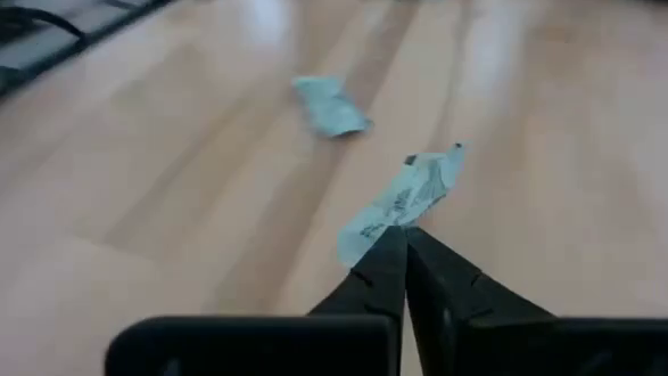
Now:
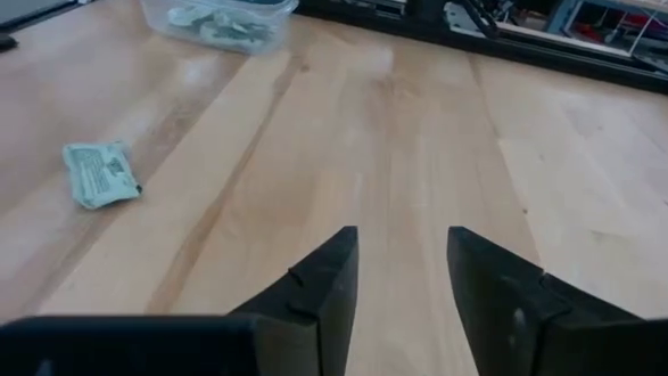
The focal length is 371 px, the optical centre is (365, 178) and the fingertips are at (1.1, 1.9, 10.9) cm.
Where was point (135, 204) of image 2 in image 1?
[364, 135]
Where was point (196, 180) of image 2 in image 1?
[410, 118]
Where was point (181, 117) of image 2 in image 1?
[377, 59]
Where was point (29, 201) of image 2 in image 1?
[278, 126]
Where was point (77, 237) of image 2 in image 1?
[322, 164]
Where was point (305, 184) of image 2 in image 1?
[513, 133]
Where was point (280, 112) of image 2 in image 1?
[467, 60]
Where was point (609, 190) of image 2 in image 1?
out of view
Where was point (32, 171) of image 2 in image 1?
[272, 100]
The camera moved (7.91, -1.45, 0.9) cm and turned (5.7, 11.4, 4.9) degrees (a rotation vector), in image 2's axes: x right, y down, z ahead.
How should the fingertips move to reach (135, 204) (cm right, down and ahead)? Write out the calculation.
In image 1: (364, 135)
Lens distortion: small
Corrected for the turn = (364, 135) rotated by (-5.7, -11.4, -4.9) degrees = (287, 175)
Parallax in x = 287 - 135 = 152 px
Pixels from centre = 287 - 365 = -78 px
Depth = (focal length * move right - pixels from centre * move ahead) / parallax = (371 * 7.91 - (-78) * 0.9) / 152 = (2934.61 - (-70.2)) / 152 = 3004.81 / 152 = 19.8 cm
Right of the camera ≈ -12.5 cm
Down from the camera ≈ 1.4 cm
Offset = (right, down, depth) - fingertips = (-12.5, 1.4, 19.8) - (1.1, 1.9, 10.9) = (-13.6, -0.5, 8.9) cm
Between the fingers? no
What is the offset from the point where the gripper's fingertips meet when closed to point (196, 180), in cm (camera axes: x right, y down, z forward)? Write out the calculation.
In image 1: (410, 118)
Lens distortion: small
Corrected for the turn = (410, 118) rotated by (-5.7, -11.4, -4.9) degrees = (332, 155)
Parallax in x = 332 - 196 = 136 px
Pixels from centre = 332 - 365 = -33 px
Depth = (focal length * move right - pixels from centre * move ahead) / parallax = (371 * 7.91 - (-33) * 0.9) / 136 = (2934.61 - (-29.7)) / 136 = 2964.31 / 136 = 21.8 cm
Right of the camera = (x - centre x) * depth / focal length = (196 - 365) * 21.8 / 371 = -9.9 cm
Down from the camera = (y - centre y) * depth / focal length = (180 - 178) * 21.8 / 371 = 0.1 cm
Offset = (right, down, depth) - fingertips = (-9.9, 0.1, 21.8) - (1.1, 1.9, 10.9) = (-11.0, -1.8, 10.9) cm
Between the fingers? no
